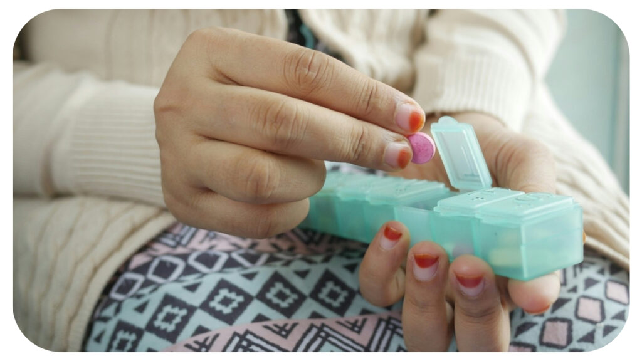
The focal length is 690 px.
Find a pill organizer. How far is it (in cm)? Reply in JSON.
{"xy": [457, 213], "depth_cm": 23.0}
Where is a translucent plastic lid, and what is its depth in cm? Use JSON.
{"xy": [461, 155], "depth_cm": 25.4}
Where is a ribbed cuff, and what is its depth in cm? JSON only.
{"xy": [112, 147], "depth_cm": 30.5}
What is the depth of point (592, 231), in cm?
28.9
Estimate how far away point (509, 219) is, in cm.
21.6
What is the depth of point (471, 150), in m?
0.249
